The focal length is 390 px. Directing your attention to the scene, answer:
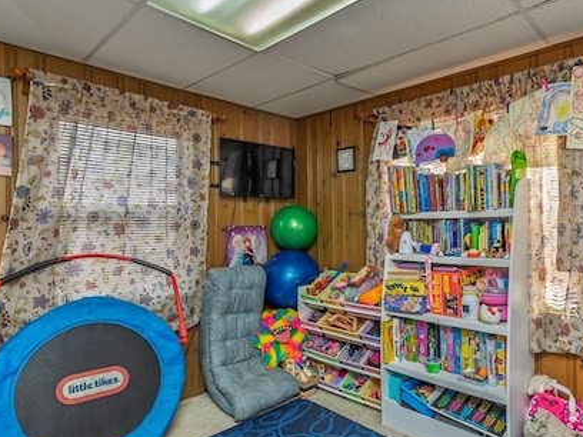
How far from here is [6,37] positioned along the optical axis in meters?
2.42

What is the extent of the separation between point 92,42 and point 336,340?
2575mm

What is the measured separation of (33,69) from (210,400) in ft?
8.16

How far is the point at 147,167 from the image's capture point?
2.93m

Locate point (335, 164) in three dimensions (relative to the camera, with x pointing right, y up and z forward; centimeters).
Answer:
(41, 48, 348)

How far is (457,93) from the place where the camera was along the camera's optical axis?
253 centimetres

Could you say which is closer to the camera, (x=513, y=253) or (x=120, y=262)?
(x=513, y=253)

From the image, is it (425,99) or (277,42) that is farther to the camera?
(425,99)

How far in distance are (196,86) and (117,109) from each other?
1.87 feet

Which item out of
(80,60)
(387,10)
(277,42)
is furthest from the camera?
(80,60)

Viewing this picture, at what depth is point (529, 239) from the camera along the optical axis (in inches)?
83.9

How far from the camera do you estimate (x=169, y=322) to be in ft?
9.83

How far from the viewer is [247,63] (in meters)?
2.59

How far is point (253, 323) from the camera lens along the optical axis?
3199 mm

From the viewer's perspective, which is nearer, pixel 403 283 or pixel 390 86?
pixel 403 283

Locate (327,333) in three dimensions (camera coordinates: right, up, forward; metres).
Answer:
(0.30, -0.90, 3.04)

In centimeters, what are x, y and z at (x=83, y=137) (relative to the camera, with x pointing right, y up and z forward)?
(-128, 51, 270)

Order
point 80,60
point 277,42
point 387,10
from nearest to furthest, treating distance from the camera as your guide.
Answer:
point 387,10, point 277,42, point 80,60

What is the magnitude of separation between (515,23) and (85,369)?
2.99 m

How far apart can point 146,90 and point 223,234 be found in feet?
3.96

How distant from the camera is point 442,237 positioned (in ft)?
8.01

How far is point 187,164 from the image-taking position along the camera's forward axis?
122 inches

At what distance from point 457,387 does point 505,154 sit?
4.67 feet
